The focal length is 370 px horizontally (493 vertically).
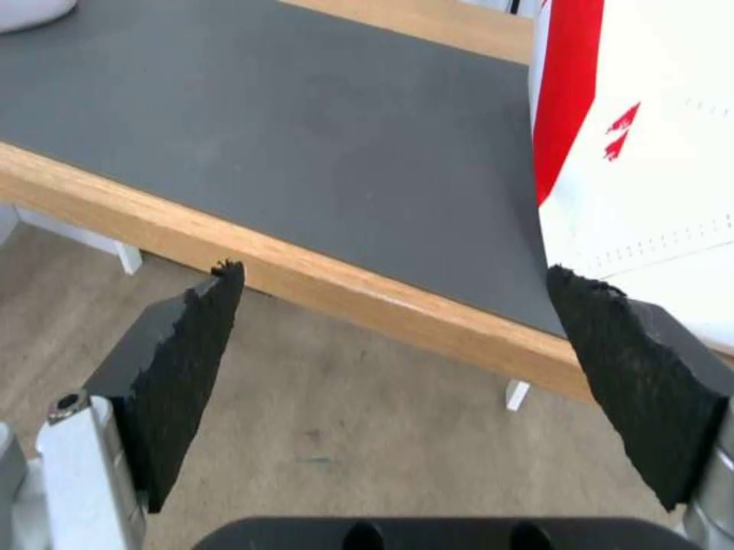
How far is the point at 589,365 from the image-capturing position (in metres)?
0.107

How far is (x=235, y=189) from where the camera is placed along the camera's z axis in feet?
0.901

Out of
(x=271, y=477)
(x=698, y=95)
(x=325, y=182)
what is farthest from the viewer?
(x=271, y=477)

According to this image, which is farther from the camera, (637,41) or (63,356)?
(63,356)

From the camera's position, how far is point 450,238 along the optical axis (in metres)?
0.273

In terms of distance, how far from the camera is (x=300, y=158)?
1.013ft

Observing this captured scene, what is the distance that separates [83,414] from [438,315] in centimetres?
19.4

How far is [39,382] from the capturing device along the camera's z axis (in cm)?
96.9

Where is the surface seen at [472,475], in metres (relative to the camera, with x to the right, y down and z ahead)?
(0.282, 0.417, 1.027)

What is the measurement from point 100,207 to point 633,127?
0.333m

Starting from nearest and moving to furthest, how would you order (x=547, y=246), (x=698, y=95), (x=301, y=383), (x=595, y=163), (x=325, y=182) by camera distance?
(x=698, y=95), (x=595, y=163), (x=547, y=246), (x=325, y=182), (x=301, y=383)

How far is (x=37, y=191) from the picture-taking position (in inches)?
10.37

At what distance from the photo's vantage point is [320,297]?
24.7cm

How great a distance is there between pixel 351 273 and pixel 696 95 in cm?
19.2

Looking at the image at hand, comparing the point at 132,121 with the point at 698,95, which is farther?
the point at 132,121

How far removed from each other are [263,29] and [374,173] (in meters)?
0.282

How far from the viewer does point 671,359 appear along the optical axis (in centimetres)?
8.1

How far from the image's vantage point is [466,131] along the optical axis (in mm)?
372

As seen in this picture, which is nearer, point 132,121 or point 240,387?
point 132,121

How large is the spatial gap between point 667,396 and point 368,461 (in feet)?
3.220

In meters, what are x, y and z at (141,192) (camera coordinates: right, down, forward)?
(-0.163, -0.044, 0.262)

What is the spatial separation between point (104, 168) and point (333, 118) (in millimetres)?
189

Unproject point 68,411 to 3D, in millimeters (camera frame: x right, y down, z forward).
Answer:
(-55, 19, 67)
